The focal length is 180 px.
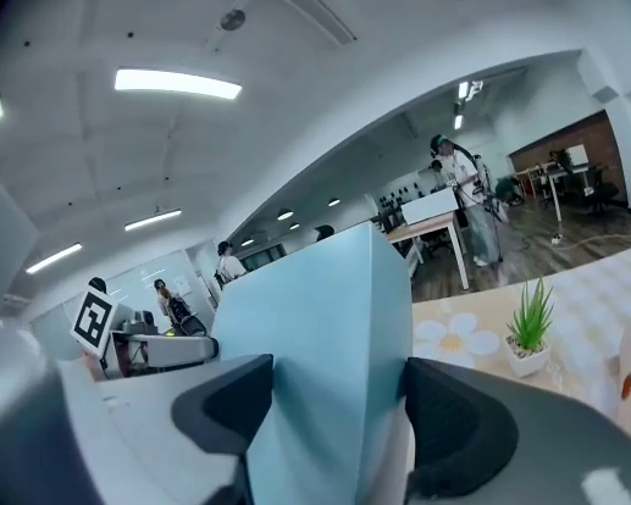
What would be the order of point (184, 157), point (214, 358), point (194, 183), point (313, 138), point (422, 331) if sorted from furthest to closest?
point (194, 183), point (184, 157), point (313, 138), point (422, 331), point (214, 358)

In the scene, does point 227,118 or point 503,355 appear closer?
point 503,355

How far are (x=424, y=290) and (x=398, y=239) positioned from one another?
731mm

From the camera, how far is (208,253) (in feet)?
17.56

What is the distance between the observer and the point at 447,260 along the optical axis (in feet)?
7.67

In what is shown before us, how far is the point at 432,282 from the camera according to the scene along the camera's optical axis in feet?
6.46

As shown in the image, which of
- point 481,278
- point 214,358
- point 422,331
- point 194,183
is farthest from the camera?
point 194,183

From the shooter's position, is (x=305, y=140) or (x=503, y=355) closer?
(x=503, y=355)

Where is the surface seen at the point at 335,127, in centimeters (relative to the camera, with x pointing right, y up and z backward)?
(22.7, 171.7, -228.6)

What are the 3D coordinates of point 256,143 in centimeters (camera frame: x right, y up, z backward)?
(-110.9, 201.4, -316.3)

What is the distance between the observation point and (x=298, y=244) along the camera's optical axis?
6094mm

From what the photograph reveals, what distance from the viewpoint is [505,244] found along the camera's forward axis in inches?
70.38

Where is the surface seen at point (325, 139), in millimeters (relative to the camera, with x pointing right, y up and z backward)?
(106, 1603, -2430)

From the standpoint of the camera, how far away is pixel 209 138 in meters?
3.03

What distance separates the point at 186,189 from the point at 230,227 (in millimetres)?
1483

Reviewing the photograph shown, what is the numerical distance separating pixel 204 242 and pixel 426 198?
533.9 cm

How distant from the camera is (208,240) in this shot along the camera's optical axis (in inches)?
195.30

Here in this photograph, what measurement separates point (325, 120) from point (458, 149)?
69.32 inches

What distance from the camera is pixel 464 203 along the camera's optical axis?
5.573ft

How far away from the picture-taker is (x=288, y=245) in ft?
20.45

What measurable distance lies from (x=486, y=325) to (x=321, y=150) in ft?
9.18

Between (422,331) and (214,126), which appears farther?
(214,126)

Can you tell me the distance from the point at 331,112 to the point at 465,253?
2791mm
